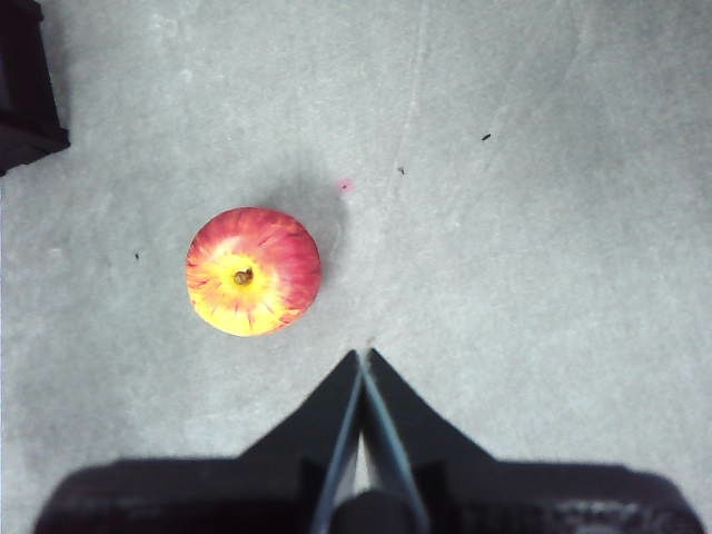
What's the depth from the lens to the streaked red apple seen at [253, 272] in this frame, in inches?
10.7
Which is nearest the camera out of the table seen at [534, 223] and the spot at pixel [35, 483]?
table seen at [534, 223]
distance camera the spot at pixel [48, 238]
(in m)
0.385
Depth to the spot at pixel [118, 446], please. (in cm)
36.2
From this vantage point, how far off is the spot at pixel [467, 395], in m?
0.296
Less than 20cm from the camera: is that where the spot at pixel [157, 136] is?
No.
